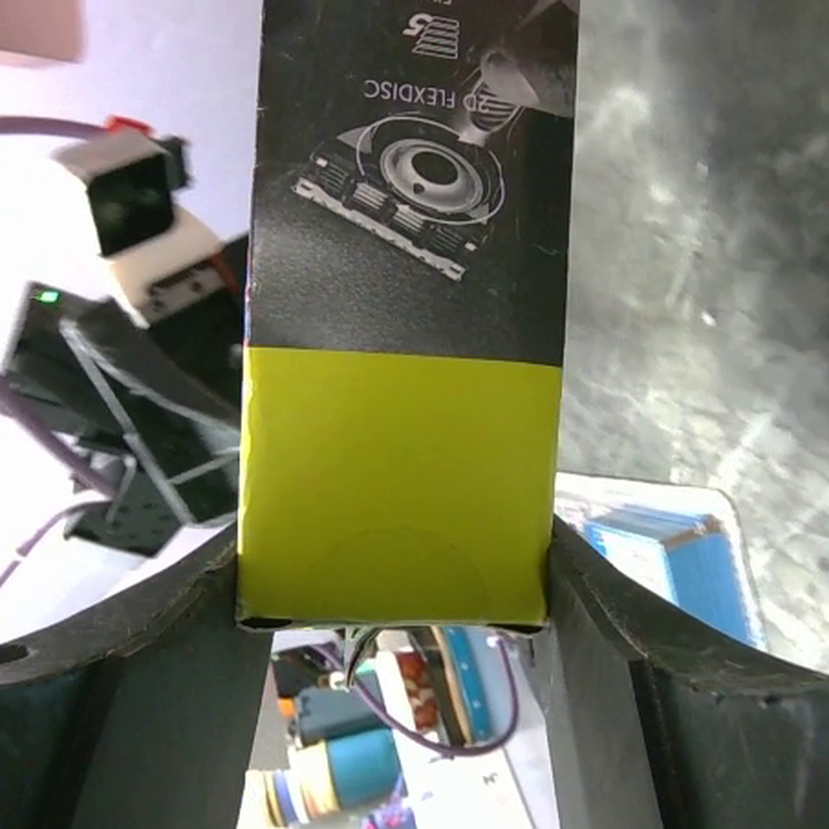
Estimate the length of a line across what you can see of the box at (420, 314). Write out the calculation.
Real span ≈ 5.2 cm
Opposite edges: (249, 307), (564, 321)
Span in pixels = √((564 - 249)² + (321 - 307)²) = 315 px
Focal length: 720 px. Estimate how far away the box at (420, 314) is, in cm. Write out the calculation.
Distance from the camera = focal length · real span / span in pixels = 720 · 5.2 / 315 = 11.9 cm
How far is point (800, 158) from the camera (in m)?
0.164
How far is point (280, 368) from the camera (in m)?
0.116
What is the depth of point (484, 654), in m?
0.843
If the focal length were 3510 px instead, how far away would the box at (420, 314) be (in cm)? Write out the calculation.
Distance from the camera = focal length · real span / span in pixels = 3510 · 5.2 / 315 = 57.9 cm
